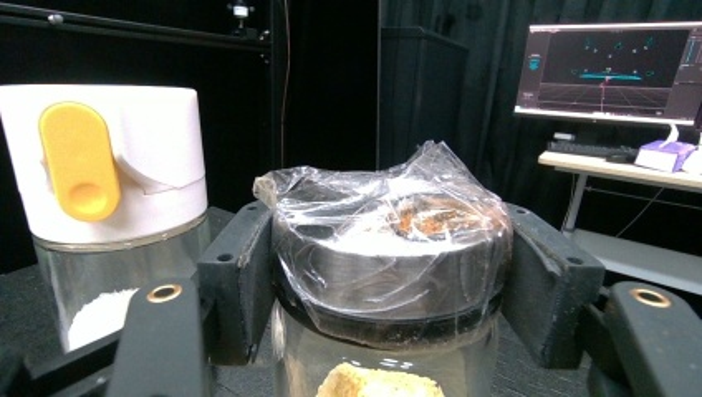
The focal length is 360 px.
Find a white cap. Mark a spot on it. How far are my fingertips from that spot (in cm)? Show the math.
Where the fingertips would meet: at (378, 219), depth ≈ 11.2 cm
White cap: at (106, 141), depth ≈ 9.9 cm
Ahead = object depth - fingertip depth = 9.9 - 11.2 = -1.3 cm
Right of the fingertips ≈ -7.6 cm
Down from the fingertips ≈ -2.2 cm
Total distance = √(ahead² + right² + down²) = √((-1.3)² + (-7.6)² + (-2.2)²) = 8.0 cm
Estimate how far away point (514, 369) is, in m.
0.180
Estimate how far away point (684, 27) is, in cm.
123.1
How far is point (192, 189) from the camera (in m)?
0.134
